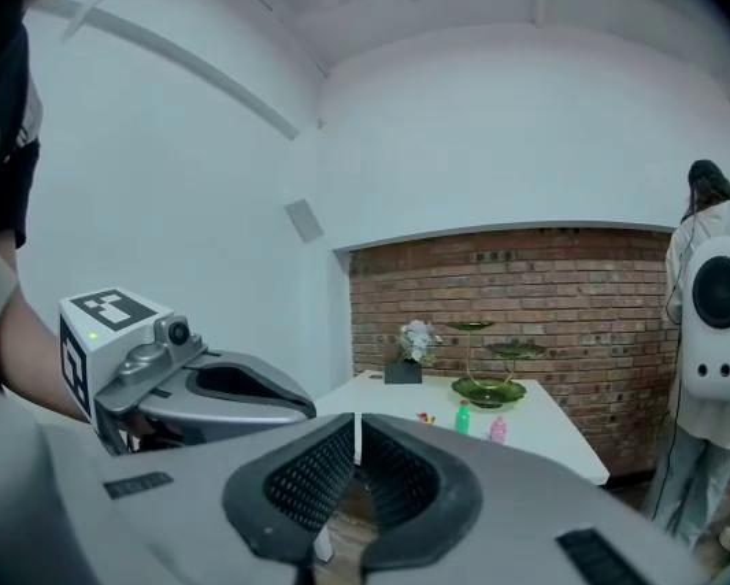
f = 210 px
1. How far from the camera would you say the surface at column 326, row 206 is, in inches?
I'd estimate 44 in.
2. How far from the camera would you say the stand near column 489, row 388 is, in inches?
I'd estimate 23 in.
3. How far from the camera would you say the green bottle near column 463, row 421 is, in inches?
I'd estimate 16 in.
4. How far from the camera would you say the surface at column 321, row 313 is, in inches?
I'd estimate 41 in.
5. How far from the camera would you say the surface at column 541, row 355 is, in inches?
I'd estimate 30 in.
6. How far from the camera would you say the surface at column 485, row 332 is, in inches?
I'd estimate 35 in.
